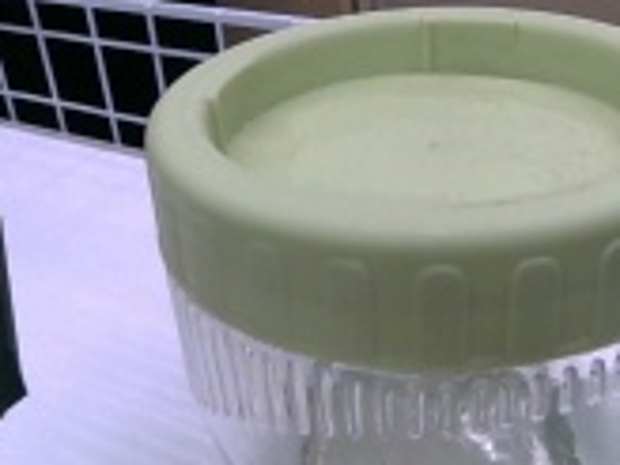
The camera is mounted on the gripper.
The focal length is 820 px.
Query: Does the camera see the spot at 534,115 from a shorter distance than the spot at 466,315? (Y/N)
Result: N
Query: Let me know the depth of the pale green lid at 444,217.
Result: Roughly 85 mm
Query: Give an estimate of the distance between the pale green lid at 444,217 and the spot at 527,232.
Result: Roughly 9 mm
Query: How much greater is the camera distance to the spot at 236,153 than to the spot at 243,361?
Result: Roughly 21 mm
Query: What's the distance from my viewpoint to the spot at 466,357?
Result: Roughly 90 mm
